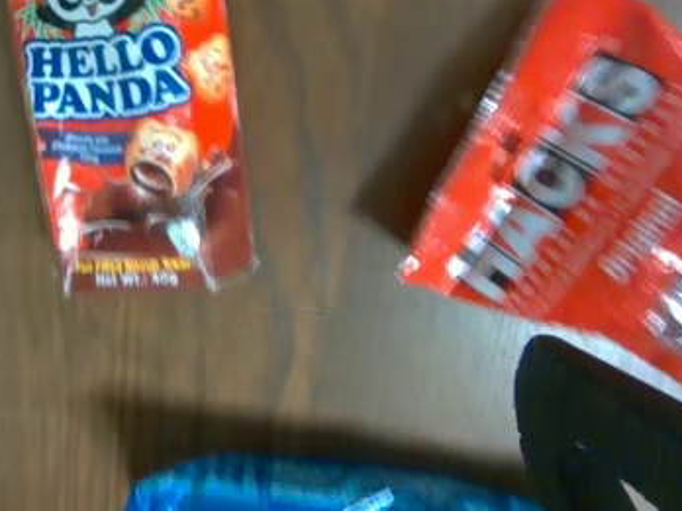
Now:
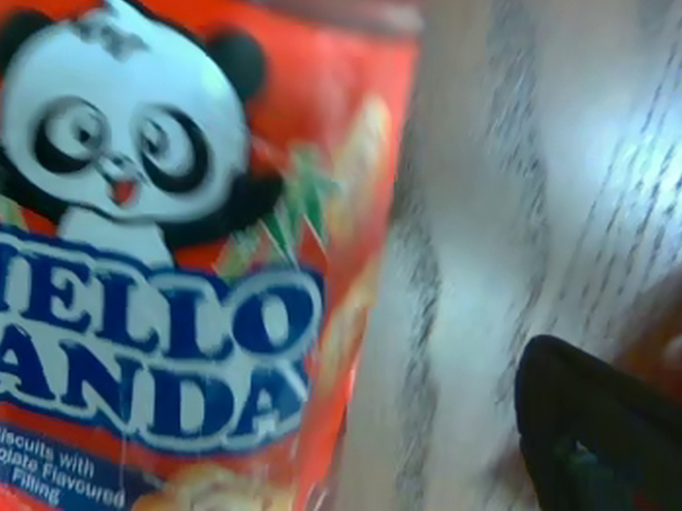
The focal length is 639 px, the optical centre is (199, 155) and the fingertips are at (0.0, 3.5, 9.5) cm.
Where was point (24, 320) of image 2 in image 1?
[70, 79]
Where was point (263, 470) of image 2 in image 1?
[173, 121]
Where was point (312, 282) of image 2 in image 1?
[169, 30]
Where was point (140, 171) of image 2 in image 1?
out of view
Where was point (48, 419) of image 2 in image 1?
[87, 123]
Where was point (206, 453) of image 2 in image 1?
[146, 114]
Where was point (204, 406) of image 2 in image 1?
[139, 91]
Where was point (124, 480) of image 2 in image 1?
[120, 139]
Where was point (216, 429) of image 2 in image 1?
[147, 101]
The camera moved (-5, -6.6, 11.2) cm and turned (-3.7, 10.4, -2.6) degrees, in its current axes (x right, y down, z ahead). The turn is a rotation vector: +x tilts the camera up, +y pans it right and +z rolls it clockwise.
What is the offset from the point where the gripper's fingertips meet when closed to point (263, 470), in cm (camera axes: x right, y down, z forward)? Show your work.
In image 1: (173, 121)
Lens distortion: small
With the camera's turn undone = (173, 121) rotated by (3.7, -10.4, 2.6) degrees = (57, 74)
Disparity in y = 74 − 470 = -396 px
Pixels from centre = 74 − 155 = -81 px
Depth = (focal length × move down − pixels from centre × move ahead) / disparity = (639 × (-6.6) − (-81) × 11.2) / (-396) = (-4217.4 − (-907.2)) / (-396) = -3310.2 / (-396) = 8.4 cm
Right of the camera = (x − centre x) × depth / focal length = (263 − 199) × 8.4 / 639 = 0.8 cm
Down from the camera = (y − centre y) × depth / focal length = (470 − 155) × 8.4 / 639 = 4.1 cm
From the fingertips = (right, down, depth) − fingertips = (0.8, 4.1, 8.4) − (0.0, 3.5, 9.5) = (0.8, 0.6, -1.1) cm
If I closed now, would that point be between the fingertips? yes
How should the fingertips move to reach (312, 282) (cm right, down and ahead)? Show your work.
In image 1: (169, 30)
Lens distortion: small
With the camera's turn undone = (169, 30) rotated by (3.7, -10.4, 2.6) degrees = (56, -21)
Disparity in y = -21 − 282 = -303 px
Pixels from centre = -21 − 155 = -176 px
Depth = (focal length × move down − pixels from centre × move ahead) / disparity = (639 × (-6.6) − (-176) × 11.2) / (-303) = (-4217.4 − (-1971.2)) / (-303) = -2246.2 / (-303) = 7.4 cm
Right of the camera = (x − centre x) × depth / focal length = (312 − 199) × 7.4 / 639 = 1.3 cm
Down from the camera = (y − centre y) × depth / focal length = (282 − 155) × 7.4 / 639 = 1.5 cm
From the fingertips = (right, down, depth) − fingertips = (1.3, 1.5, 7.4) − (0.0, 3.5, 9.5) = (1.3, -2.0, -2.1) cm
If I closed now, would that point be between the fingertips? no
